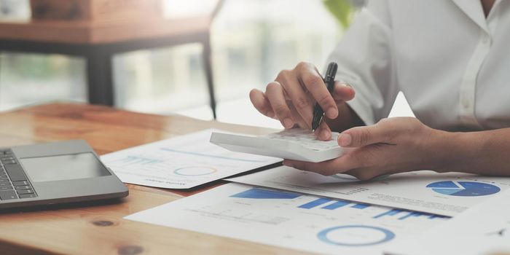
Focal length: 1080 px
The distance of the black pen near (330, 88) from the white paper document near (180, 162) is about 0.7ft.
The estimated distance from the surface at (507, 115) to the white calculator near (282, 145) is 1.3ft.
The distance from the camera to the white paper document near (180, 162) is 4.5ft.
From where the picture was taken, the white calculator is about 3.9ft away.
The camera sees the black pen at a depth of 4.6ft.
Measured from the camera, the farther of the surface at (379, 137) and the surface at (451, 95) is the surface at (451, 95).
